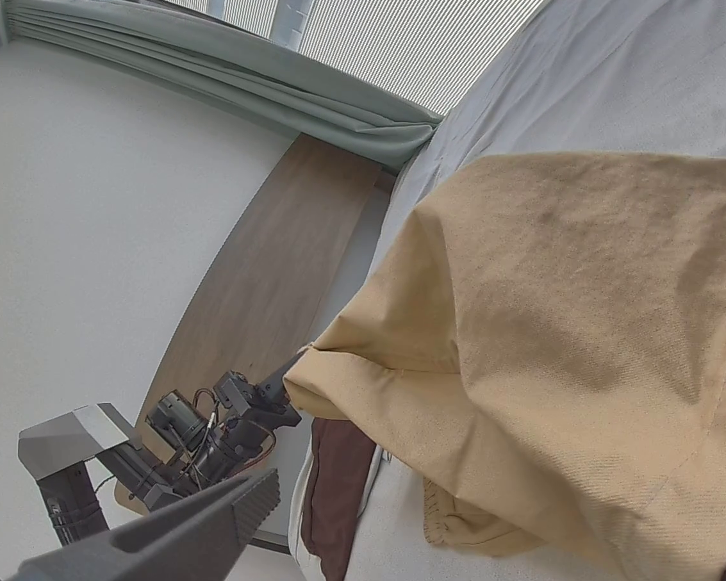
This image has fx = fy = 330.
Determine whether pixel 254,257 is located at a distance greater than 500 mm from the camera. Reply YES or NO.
YES

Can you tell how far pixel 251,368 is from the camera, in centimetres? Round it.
It's roughly 99 cm from the lens.

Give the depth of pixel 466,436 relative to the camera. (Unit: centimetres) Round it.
Its depth is about 19 cm.

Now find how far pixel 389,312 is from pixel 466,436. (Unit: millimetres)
~98 mm

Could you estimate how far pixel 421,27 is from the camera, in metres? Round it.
The camera is 0.97 m from pixel 421,27.

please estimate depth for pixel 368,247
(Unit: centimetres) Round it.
Around 128 cm.

